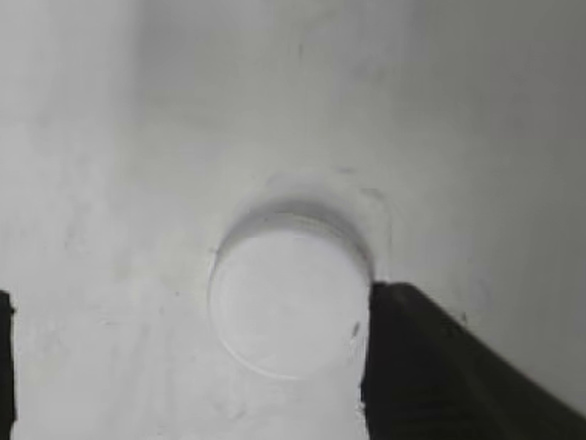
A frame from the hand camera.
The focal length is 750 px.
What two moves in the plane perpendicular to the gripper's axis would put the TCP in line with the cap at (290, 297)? 26 mm right / 30 mm down
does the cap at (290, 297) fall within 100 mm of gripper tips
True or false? True
